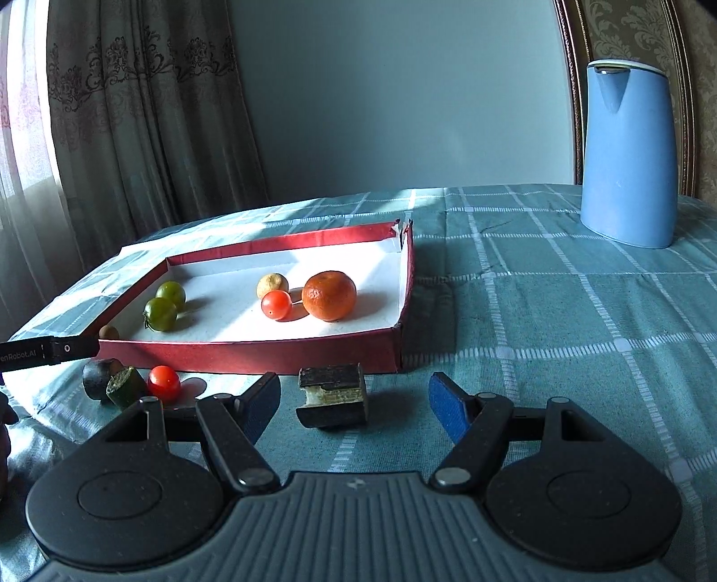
Q: How wide must the gripper open to fit around the red cherry tomato located at [277, 301]? Answer in a sentence.
A: In reality, the red cherry tomato located at [277, 301] is 2.7 centimeters wide.
Q: What's the camera depth reading for the blue kettle located at [633, 217]? Answer in a sentence.
A: As far as I can tell, the blue kettle located at [633, 217] is 28.9 centimeters from the camera.
Q: The red cherry tomato located at [277, 301] from the blue kettle located at [633, 217], distance? Reply in plain English.
A: Straight-line distance, the red cherry tomato located at [277, 301] to the blue kettle located at [633, 217]: 41.1 centimeters.
Q: Depth of the red cherry tomato located at [277, 301] from the viewer? Answer in a sentence.
A: Seen from the camera, the red cherry tomato located at [277, 301] lies at a depth of 27.6 centimeters.
